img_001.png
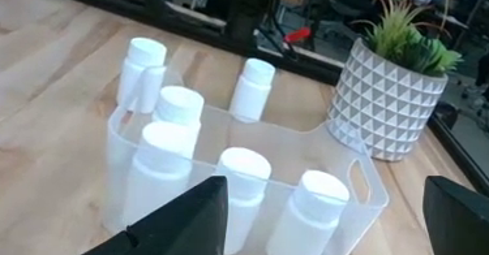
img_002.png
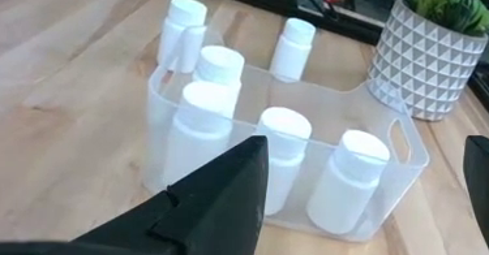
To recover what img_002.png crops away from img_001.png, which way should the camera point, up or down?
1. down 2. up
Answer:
2
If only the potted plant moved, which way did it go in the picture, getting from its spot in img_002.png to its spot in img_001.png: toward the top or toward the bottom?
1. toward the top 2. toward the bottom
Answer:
2
